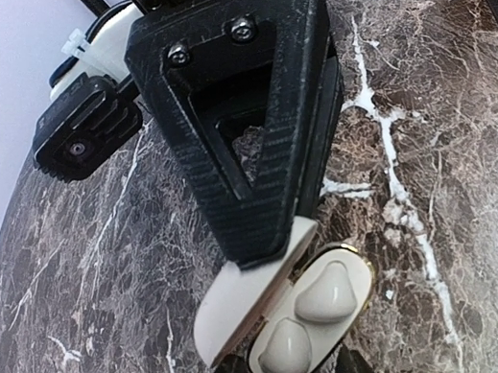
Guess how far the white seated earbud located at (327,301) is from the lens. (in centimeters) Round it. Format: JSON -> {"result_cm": 9}
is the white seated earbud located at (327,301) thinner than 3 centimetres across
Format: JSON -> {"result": true}
